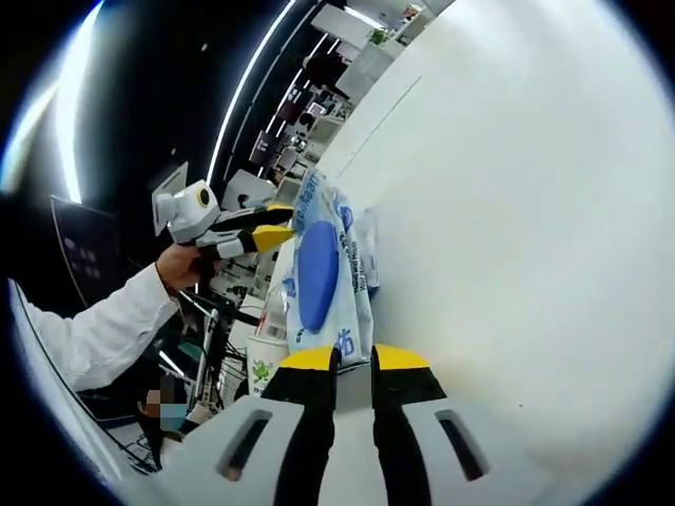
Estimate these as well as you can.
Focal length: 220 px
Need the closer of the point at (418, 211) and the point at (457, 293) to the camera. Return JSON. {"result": "point at (457, 293)"}
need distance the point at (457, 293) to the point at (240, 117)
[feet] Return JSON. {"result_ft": 18.6}
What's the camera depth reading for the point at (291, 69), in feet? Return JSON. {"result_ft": 12.9}
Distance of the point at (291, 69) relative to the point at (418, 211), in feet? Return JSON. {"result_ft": 19.0}
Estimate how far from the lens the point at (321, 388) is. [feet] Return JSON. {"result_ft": 0.2}
